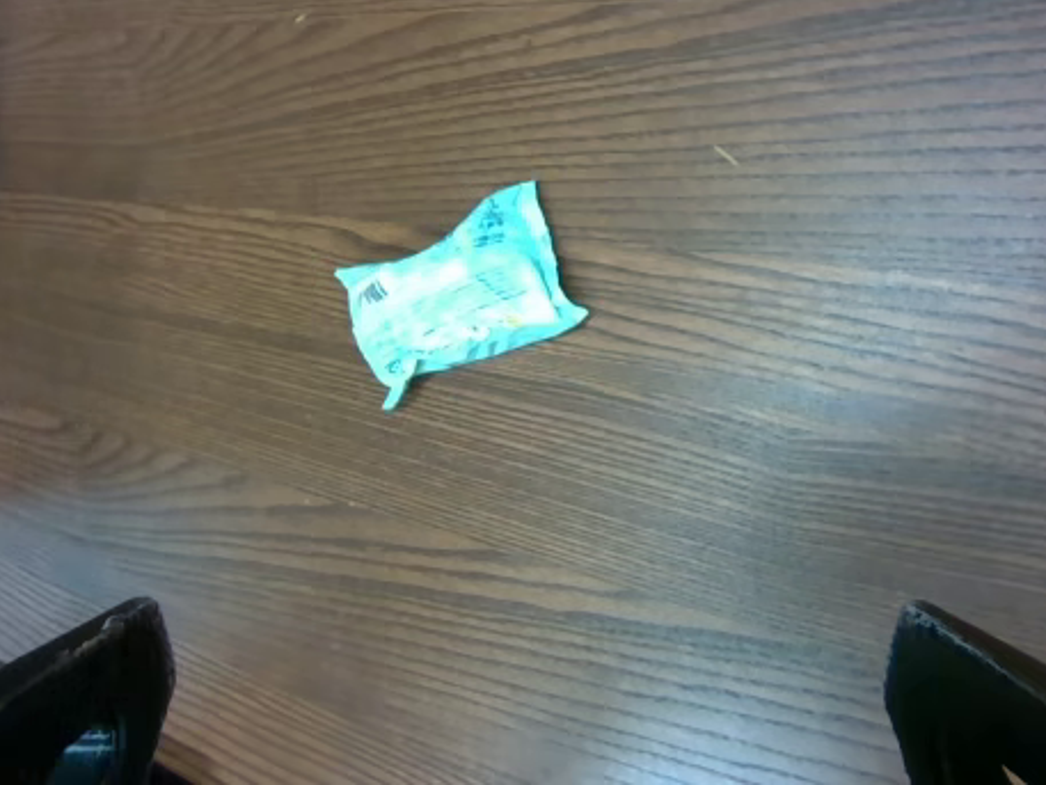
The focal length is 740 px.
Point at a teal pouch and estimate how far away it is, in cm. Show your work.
Pixel: (452, 305)
Endpoints: (436, 244), (487, 359)
Apparent size = sqrt((487 - 436)^2 + (359 - 244)^2) = 126 px
Actual size: about 6.5 cm
Depth = focal length * actual size / apparent size = 740 * 6.5 / 126 = 38.2 cm
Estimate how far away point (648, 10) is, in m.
0.364
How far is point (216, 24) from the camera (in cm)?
49.1
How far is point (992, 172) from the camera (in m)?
0.300
